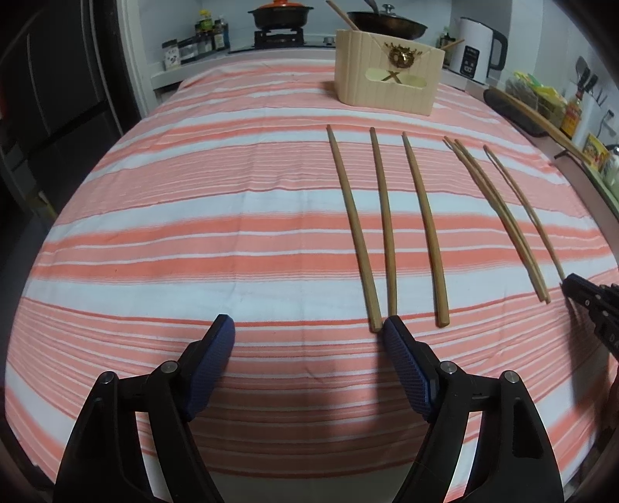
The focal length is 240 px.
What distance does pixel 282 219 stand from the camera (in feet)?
0.533

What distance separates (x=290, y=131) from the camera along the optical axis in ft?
0.794

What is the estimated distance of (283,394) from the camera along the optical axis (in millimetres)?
98

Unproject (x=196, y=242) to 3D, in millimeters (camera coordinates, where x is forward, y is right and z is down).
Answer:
(152, -76, -9)

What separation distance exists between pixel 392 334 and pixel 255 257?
9.0 cm

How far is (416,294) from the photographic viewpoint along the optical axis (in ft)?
0.423

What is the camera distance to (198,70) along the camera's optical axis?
1.618 ft

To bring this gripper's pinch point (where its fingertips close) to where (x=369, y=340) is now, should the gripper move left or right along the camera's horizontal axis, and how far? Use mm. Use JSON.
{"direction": "right", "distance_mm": 32}

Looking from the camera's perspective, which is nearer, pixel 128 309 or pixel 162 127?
pixel 128 309

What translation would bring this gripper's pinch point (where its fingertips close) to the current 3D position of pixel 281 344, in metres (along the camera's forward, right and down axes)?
(-0.017, -0.013, 0.009)

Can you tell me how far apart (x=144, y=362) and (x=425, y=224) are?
207 millimetres

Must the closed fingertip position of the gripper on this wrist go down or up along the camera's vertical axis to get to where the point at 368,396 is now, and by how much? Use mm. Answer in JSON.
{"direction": "down", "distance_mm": 32}

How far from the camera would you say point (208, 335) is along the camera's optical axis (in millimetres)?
91

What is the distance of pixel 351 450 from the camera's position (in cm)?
8.1

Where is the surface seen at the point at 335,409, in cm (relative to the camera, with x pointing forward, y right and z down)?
(9.4, 1.3, 7.1)

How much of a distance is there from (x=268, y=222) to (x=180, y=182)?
108 millimetres

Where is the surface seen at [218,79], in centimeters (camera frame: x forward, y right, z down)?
(45.7, -22.9, -45.2)

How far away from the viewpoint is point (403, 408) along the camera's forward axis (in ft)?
0.301

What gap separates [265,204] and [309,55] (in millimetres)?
604

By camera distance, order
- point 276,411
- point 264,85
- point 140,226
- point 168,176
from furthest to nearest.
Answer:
point 264,85, point 168,176, point 140,226, point 276,411

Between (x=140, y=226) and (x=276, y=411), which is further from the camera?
(x=140, y=226)

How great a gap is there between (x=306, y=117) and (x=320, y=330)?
26.3 centimetres

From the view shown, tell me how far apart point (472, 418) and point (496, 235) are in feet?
0.487

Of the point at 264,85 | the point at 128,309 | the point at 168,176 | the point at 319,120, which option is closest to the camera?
the point at 128,309

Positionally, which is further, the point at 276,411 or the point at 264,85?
the point at 264,85

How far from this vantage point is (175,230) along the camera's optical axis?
159 millimetres

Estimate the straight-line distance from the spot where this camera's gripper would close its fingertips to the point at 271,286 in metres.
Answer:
0.027
